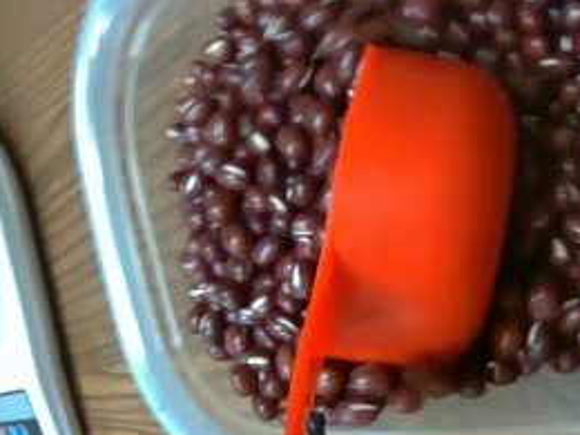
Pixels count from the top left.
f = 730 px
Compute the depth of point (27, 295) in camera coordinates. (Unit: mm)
343 mm
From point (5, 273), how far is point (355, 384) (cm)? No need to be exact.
25 cm
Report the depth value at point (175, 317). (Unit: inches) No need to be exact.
7 in
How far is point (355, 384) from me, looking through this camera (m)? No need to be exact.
0.13 m
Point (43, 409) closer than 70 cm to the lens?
Yep
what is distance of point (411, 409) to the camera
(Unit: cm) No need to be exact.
14 cm
